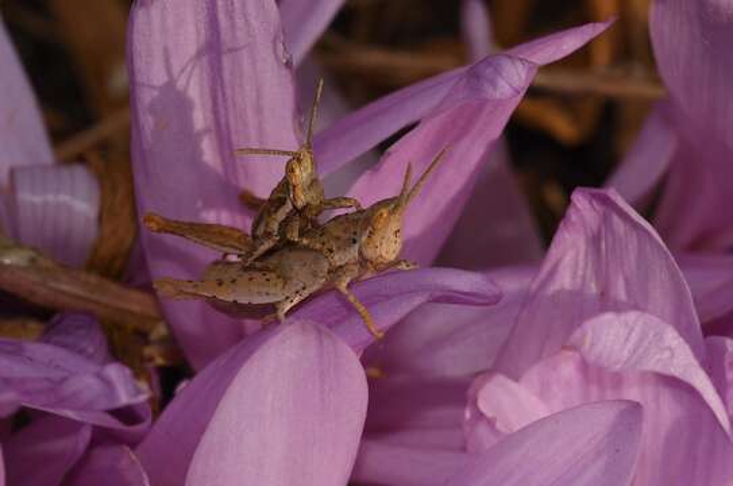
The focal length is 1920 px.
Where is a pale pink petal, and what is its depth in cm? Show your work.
Location: (598, 281)
Endpoints: (496, 365), (663, 243)
Span in the image = √((663 - 496)² + (365 - 243)²) = 207 px
Real span ≈ 1.8 cm
Depth = focal length · real span / span in the image = 1920 · 1.8 / 207 = 16.7 cm
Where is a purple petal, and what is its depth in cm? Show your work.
Location: (433, 96)
Endpoints: (317, 153), (609, 23)
Span in the image = √((609 - 317)² + (153 - 23)²) = 320 px
Real span ≈ 2.8 cm
Depth = focal length · real span / span in the image = 1920 · 2.8 / 320 = 16.8 cm
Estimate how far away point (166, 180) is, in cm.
17.7
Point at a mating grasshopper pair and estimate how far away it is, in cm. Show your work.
Location: (297, 240)
Endpoints: (157, 281), (438, 162)
Span in the image = √((438 - 157)² + (281 - 162)²) = 305 px
Real span ≈ 2.7 cm
Depth = focal length · real span / span in the image = 1920 · 2.7 / 305 = 17.0 cm
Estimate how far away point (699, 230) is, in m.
0.206
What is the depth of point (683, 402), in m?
0.168
